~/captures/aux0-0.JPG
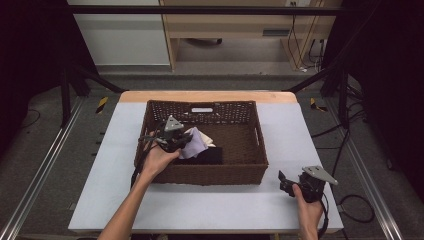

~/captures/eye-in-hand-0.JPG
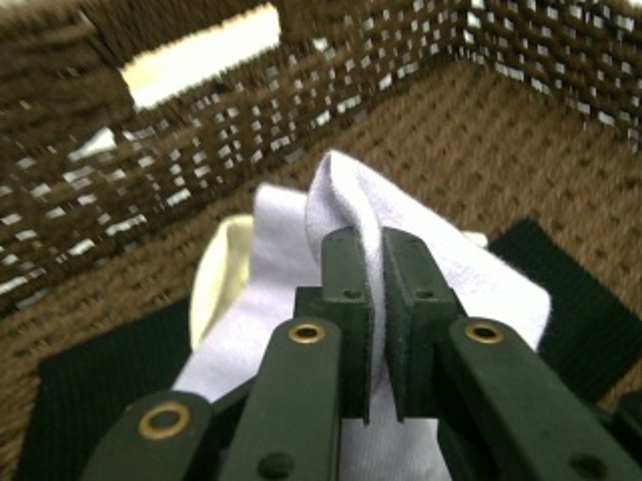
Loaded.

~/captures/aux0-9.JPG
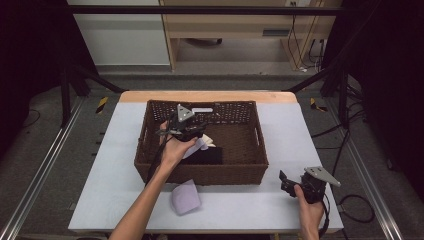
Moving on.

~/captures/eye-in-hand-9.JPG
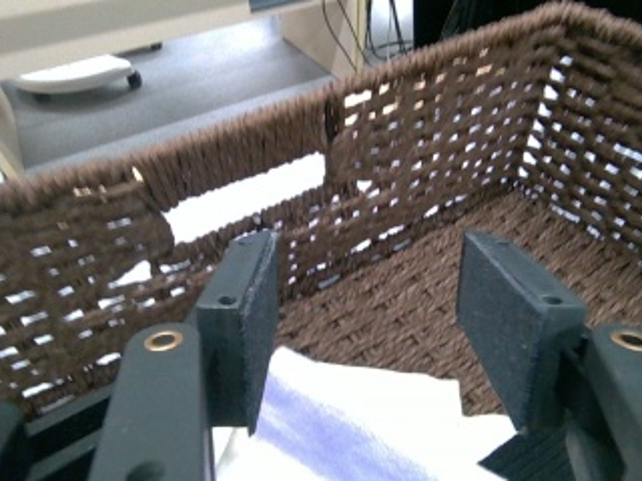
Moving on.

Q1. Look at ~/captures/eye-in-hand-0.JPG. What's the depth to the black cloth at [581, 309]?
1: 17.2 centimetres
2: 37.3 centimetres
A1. 1: 17.2 centimetres

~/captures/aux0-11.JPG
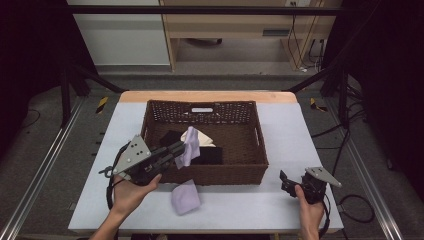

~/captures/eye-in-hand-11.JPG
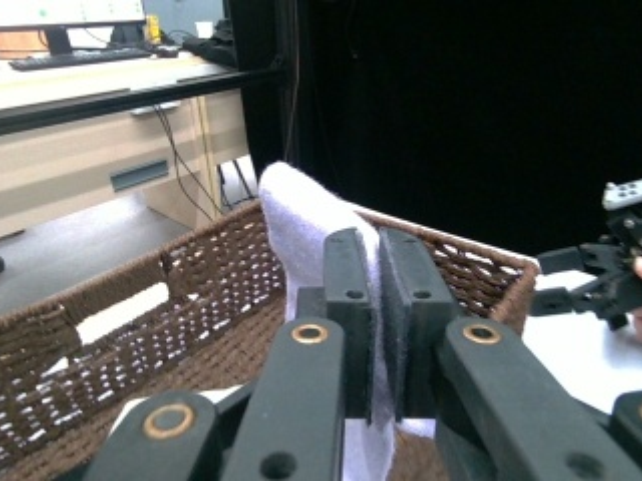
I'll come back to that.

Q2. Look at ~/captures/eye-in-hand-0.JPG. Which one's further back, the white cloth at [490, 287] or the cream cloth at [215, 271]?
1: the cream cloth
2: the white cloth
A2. 1: the cream cloth

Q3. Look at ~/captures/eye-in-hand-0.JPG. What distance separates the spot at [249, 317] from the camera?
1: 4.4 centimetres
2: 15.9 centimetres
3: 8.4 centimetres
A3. 2: 15.9 centimetres

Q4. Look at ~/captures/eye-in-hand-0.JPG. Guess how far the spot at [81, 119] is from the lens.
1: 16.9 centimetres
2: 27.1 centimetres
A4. 1: 16.9 centimetres

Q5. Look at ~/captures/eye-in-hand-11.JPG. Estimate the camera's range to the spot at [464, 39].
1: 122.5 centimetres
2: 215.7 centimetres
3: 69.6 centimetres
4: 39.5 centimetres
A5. 1: 122.5 centimetres

